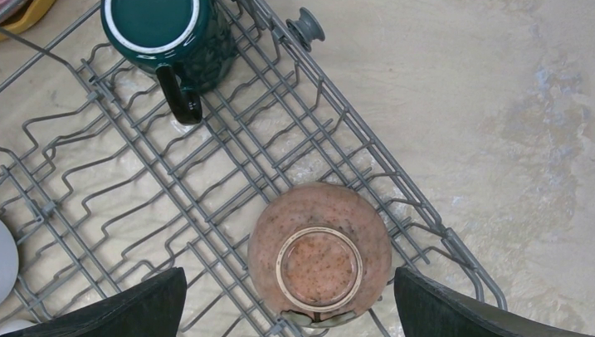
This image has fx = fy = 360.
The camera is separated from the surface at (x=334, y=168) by 0.345 m.
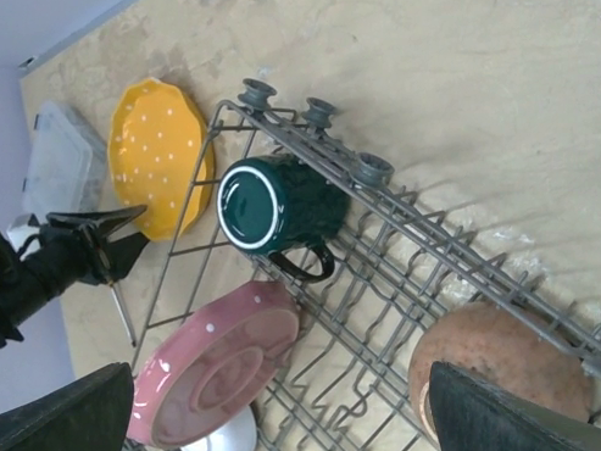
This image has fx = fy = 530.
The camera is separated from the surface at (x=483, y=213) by 0.415 m.
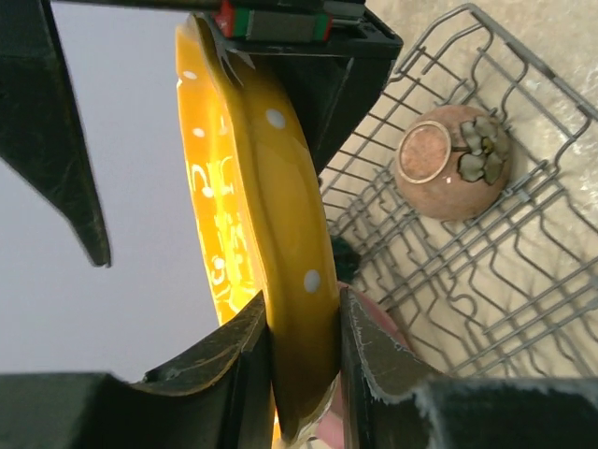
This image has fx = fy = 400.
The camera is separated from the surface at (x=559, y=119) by 0.375 m.
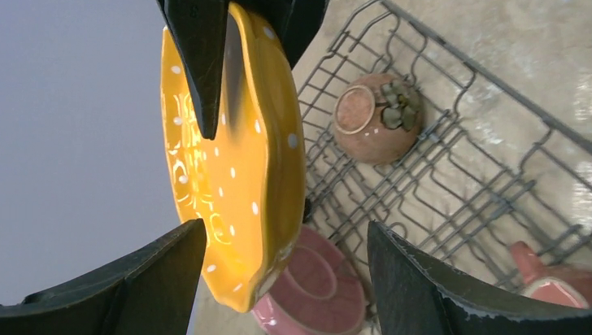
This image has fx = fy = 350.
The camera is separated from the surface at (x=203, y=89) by 0.167 m.
